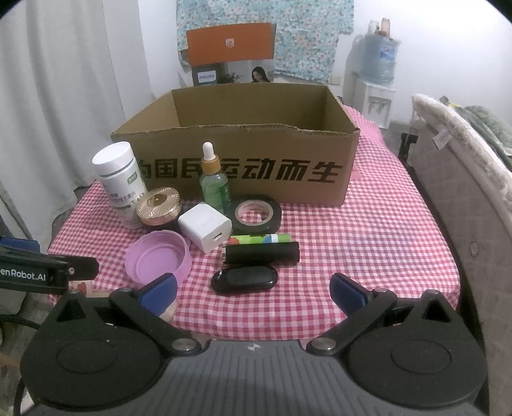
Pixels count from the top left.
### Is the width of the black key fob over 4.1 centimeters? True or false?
false

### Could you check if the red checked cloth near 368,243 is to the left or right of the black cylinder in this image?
right

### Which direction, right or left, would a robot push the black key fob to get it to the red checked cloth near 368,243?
right

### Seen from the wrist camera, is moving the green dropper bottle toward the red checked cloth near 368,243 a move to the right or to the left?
right

